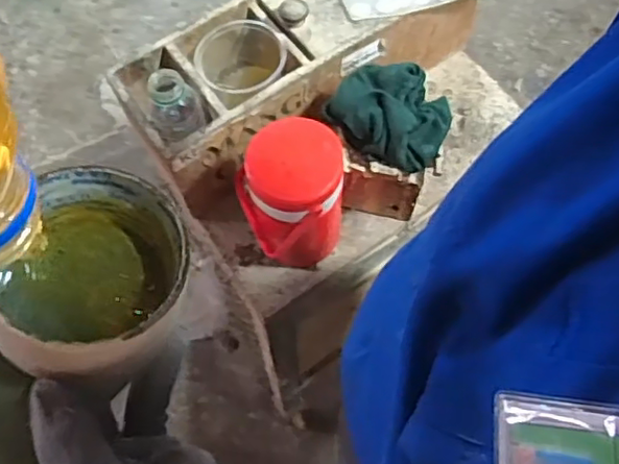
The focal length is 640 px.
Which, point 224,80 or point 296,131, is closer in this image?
point 296,131

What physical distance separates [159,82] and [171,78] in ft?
0.048

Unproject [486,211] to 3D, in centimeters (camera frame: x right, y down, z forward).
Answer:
(8.0, -1.0, 28.7)

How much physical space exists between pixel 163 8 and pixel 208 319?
106.4 centimetres

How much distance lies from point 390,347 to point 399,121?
13.69 inches

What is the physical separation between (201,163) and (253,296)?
18.8 cm

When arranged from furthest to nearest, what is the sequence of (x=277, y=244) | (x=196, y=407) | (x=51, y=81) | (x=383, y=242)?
(x=51, y=81) → (x=196, y=407) → (x=383, y=242) → (x=277, y=244)

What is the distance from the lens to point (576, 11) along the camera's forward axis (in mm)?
1774

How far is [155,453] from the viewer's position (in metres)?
0.291

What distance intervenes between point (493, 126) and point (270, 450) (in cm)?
79.1

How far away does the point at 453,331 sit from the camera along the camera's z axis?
12.54 inches

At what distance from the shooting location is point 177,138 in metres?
0.742

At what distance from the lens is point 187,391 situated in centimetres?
135.5

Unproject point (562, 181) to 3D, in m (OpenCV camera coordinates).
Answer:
(0.105, -0.021, 0.264)

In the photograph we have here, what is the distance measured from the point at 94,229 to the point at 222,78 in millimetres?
602

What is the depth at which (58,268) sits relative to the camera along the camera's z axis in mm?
296

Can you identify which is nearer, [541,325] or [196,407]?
[541,325]

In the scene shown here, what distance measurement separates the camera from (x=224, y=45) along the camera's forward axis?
843mm

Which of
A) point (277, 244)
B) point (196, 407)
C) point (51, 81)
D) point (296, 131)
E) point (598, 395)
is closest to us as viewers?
point (598, 395)

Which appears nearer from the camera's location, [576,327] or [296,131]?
[576,327]

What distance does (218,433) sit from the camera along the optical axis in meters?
1.328

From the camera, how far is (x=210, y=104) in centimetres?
75.3

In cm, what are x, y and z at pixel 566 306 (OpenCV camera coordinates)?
(10.5, 3.0, 26.4)
